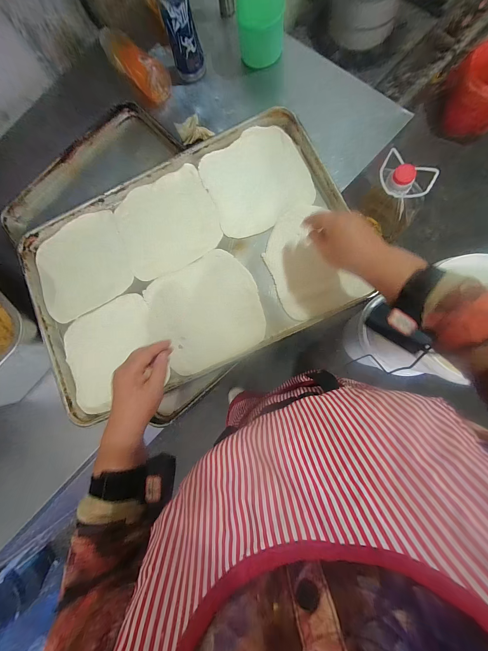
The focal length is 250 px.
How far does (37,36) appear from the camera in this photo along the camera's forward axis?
24.95 inches

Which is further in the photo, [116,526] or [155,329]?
[155,329]

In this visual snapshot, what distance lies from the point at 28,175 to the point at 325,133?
2.535ft

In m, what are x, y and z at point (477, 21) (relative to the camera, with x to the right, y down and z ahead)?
(1.011, -1.317, 1.085)

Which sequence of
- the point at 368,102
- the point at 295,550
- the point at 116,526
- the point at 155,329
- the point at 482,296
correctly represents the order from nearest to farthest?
1. the point at 295,550
2. the point at 482,296
3. the point at 116,526
4. the point at 155,329
5. the point at 368,102

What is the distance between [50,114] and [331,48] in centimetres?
118.5

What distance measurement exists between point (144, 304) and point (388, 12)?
143.9cm

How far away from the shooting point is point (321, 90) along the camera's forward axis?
22.82 inches

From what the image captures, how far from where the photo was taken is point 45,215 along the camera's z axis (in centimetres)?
58.6

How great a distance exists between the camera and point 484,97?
1094mm

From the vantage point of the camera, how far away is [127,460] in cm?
31.2

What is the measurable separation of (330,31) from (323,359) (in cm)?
142.9

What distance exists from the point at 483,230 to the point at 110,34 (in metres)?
1.868

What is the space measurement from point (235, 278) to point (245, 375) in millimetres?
961

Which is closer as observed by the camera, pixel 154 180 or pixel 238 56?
pixel 154 180

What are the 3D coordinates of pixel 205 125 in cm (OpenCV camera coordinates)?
(-9.3, -48.2, 60.3)

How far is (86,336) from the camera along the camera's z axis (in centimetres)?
48.4

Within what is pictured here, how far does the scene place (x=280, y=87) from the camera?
1.937 feet

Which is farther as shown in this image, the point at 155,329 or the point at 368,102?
the point at 368,102

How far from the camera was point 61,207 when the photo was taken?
58.8 centimetres

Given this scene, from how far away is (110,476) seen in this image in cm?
30.5

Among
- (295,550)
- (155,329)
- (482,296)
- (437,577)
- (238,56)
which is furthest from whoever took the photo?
(238,56)

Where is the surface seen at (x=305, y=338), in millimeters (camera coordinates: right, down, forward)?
(325, 71, 1331)
